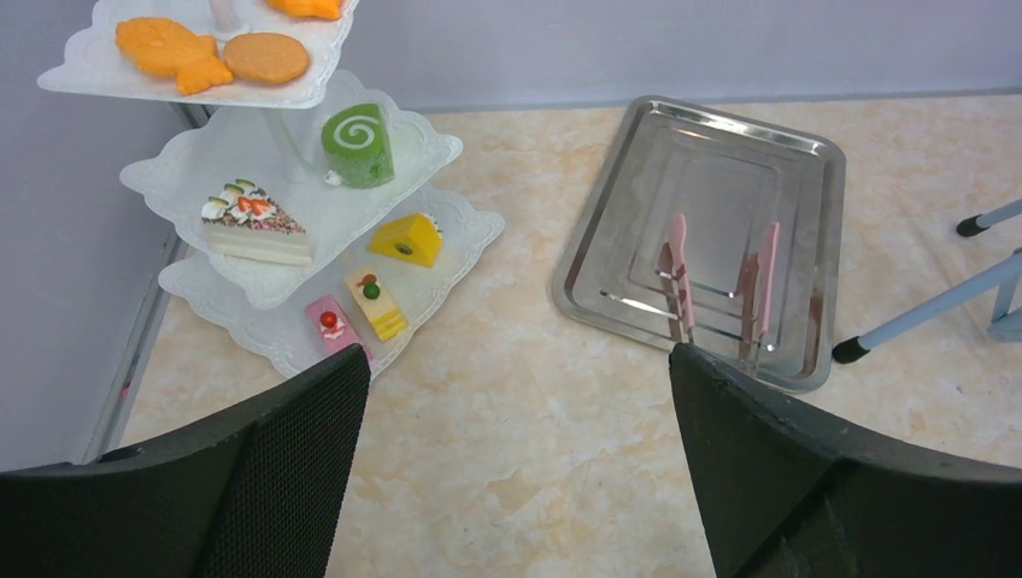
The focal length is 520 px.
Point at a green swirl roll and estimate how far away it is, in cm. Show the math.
Pixel: (356, 141)
Opposite edges: (346, 109), (369, 187)
Size in pixels = sqrt((369 - 346)**2 + (187 - 109)**2) = 81 px
Physical size ~ 6.2 cm
Distance = focal length * physical size / size in pixels = 520 * 6.2 / 81 = 39.8 cm
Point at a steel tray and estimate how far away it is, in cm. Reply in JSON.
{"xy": [704, 163], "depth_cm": 61.0}
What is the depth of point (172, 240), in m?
0.585
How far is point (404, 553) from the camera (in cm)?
38.7
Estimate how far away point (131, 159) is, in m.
0.547
